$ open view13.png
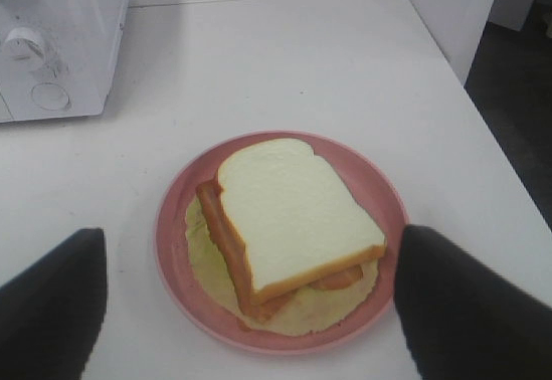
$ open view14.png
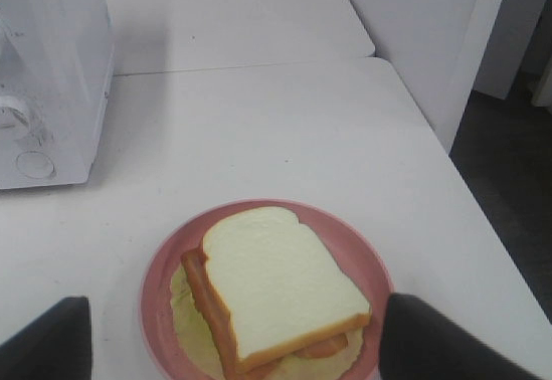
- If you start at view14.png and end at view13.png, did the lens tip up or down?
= down
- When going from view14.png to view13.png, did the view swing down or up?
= down
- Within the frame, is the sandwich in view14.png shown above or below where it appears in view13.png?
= below
